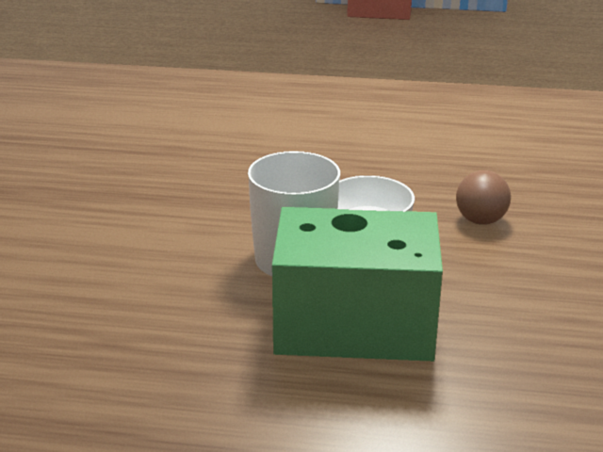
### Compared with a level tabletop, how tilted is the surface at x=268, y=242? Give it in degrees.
87

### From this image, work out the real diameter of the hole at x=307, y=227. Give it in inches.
0.4

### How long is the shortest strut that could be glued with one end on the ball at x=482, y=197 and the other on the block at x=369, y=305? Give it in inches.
3.9

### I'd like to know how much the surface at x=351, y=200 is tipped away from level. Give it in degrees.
60

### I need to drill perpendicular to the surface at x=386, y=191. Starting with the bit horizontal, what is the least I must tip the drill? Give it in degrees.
16

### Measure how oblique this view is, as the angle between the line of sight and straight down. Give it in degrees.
60

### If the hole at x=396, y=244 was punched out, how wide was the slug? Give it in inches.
0.5

